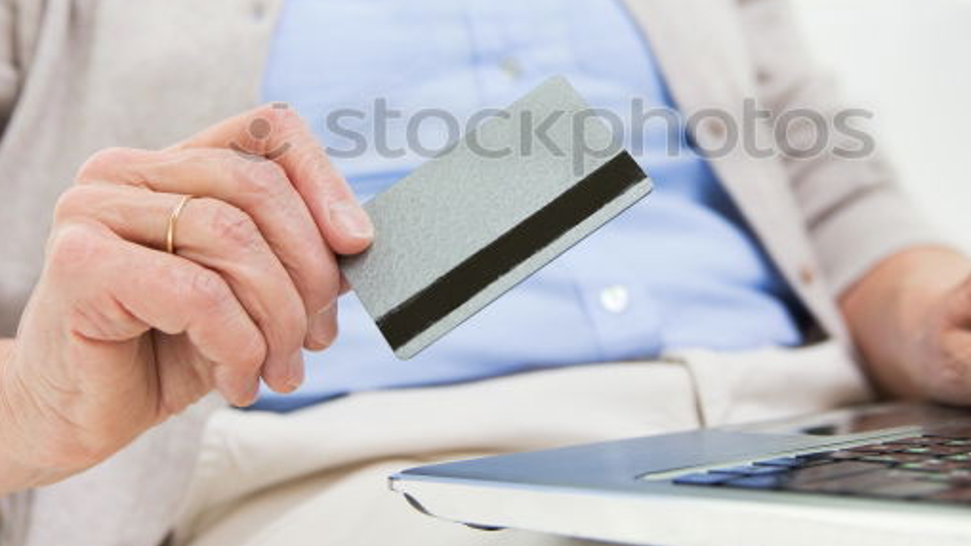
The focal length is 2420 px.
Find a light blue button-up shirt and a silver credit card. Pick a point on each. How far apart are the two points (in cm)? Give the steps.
Light blue button-up shirt: pixel (447, 16), depth ≈ 99.5 cm
Silver credit card: pixel (489, 214), depth ≈ 73.3 cm
Offset in the image plane ≈ 7.7 cm
Depth offset = 99.5 - 73.3 = 26.2 cm
Total distance = √(offset in the image plane² + depth offset²) = √(7.7² + 26.2²) = 27.3 cm
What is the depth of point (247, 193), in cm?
74.3
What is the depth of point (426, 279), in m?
0.727
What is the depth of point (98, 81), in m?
0.972
